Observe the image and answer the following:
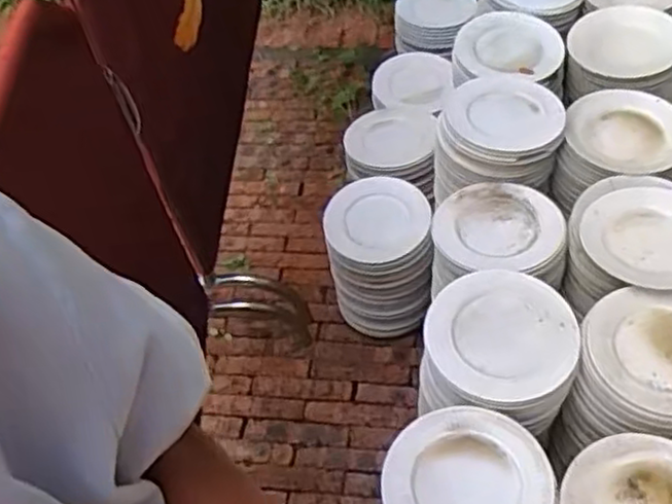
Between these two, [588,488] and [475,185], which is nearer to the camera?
[588,488]

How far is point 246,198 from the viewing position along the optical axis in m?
2.032

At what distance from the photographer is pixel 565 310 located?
1.109 meters

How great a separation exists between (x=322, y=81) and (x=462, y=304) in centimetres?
130.0

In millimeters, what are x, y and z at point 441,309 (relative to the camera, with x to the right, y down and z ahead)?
(167, 90, 1138)

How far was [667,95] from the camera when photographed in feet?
4.742

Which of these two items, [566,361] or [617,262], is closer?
[566,361]

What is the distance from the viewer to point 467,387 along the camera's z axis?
1.070 metres

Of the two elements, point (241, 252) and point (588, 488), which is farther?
point (241, 252)

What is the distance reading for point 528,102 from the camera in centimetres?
138.4

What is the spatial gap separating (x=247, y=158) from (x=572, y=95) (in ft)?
3.209

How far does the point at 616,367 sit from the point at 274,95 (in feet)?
5.000

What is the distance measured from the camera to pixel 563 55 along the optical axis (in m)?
1.467

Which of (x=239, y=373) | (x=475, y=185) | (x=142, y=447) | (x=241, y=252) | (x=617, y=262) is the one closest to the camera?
(x=142, y=447)

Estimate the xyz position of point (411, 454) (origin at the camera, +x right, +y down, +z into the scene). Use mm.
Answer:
(104, 279, 1002)

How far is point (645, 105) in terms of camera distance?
1397 mm

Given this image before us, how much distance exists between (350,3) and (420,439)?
1909 mm

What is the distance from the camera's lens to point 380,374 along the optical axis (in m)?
1.648

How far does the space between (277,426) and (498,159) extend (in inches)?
29.16

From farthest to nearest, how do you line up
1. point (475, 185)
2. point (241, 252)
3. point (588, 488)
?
point (241, 252) > point (475, 185) > point (588, 488)

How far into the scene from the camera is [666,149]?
1.310 meters

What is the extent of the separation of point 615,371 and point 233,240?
1153 mm

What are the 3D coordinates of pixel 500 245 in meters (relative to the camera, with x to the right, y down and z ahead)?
(0.287, -0.012, 1.257)
